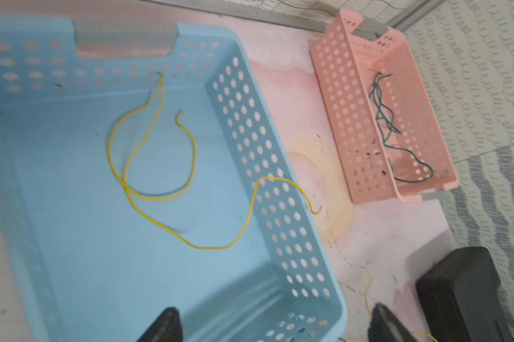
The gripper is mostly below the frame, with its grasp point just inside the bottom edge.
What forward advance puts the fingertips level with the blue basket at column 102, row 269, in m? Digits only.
0.109
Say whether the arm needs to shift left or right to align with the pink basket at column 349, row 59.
right
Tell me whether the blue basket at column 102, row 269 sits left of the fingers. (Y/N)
Y
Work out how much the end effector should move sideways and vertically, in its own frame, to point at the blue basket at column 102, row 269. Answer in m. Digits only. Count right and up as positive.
-0.142, -0.092
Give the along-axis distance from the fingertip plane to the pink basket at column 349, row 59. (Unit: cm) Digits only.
38.6
